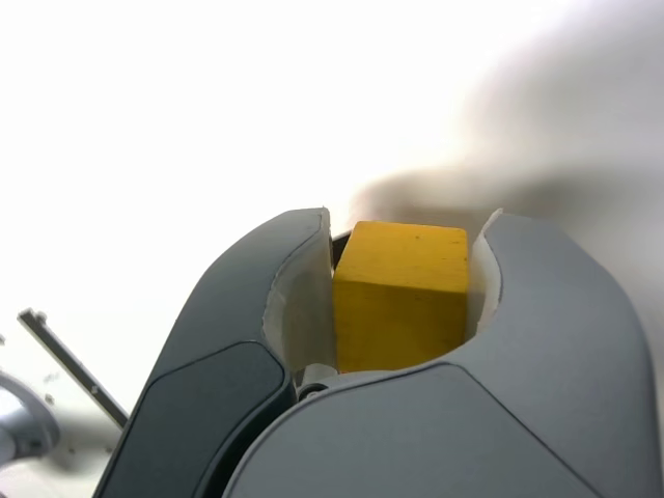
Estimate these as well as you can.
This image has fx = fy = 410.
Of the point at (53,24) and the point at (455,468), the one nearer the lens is the point at (455,468).
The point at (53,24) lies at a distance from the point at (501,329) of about 24 cm.
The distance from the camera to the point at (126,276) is 26 cm.
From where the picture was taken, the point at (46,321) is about 30 cm away.
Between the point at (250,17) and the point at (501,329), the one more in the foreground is the point at (501,329).
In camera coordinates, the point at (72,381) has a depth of 33 cm.
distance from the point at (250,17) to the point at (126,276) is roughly 17 cm
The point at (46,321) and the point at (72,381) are 6 cm apart.
